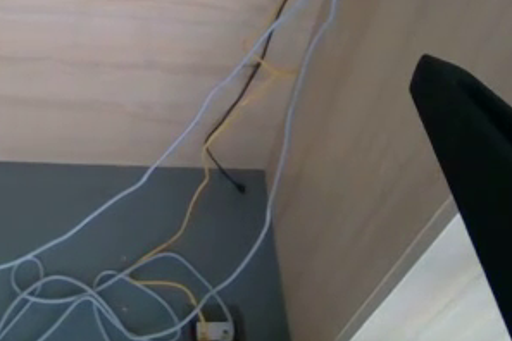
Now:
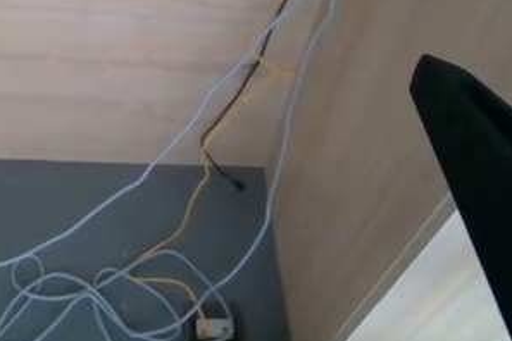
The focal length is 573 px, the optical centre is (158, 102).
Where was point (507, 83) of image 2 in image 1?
[509, 86]
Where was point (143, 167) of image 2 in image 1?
[144, 170]
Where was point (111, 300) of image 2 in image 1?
[111, 303]
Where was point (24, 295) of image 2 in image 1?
[24, 298]
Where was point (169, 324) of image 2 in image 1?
[170, 327]
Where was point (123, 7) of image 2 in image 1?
[123, 10]
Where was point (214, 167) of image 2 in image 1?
[218, 170]
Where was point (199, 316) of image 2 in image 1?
[199, 319]
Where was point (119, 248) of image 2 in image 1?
[119, 251]
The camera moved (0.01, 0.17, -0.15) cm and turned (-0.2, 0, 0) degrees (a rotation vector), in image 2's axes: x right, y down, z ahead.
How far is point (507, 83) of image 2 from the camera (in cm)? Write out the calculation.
Same point in image 1: (509, 86)
Lens distortion: small
Without the rotation = (509, 86) rotated by (0.2, 0, 0) degrees = (509, 84)
Disparity in x = 509 - 507 = 2 px, too small to triangulate
Estimated depth ≈ 55.5 cm
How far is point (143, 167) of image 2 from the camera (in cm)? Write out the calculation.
Same point in image 1: (144, 170)
Lens distortion: small
Without the rotation = (144, 170) rotated by (0.2, 0, 0) degrees = (144, 168)
Disparity in x = 144 - 143 = 1 px, too small to triangulate
Estimated depth ≈ 137.0 cm
